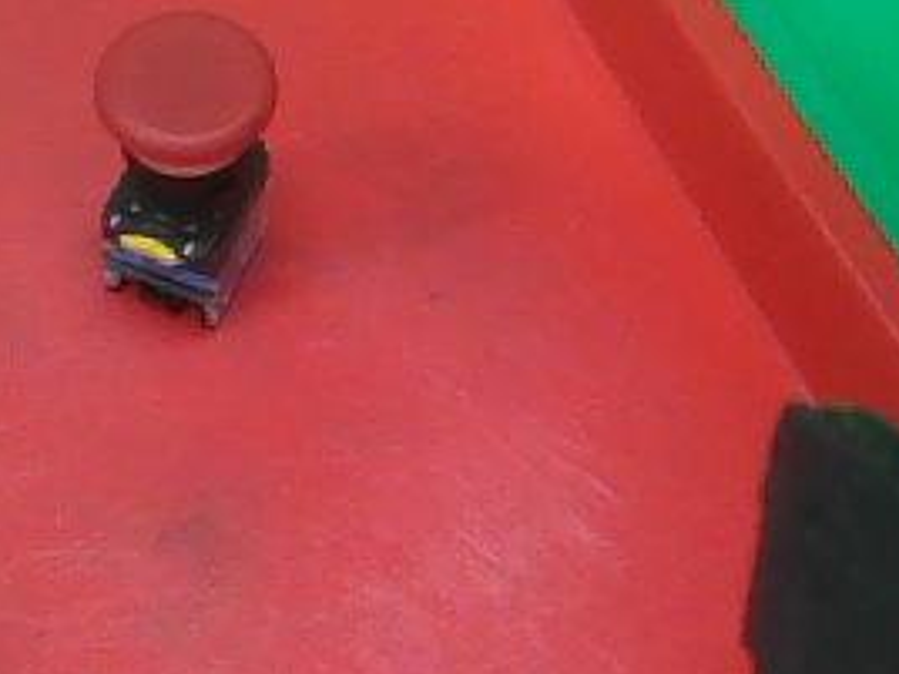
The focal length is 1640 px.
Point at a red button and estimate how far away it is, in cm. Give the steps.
Position in the image: (189, 75)
Edge pixels: (126, 150), (245, 31)
Size in the image = √((245 - 126)² + (150 - 31)²) = 168 px
True size ≈ 3.7 cm
Depth = focal length · true size / size in the image = 1640 · 3.7 / 168 = 36.1 cm
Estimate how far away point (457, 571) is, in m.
0.362
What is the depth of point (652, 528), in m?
0.372
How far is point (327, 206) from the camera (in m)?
0.415
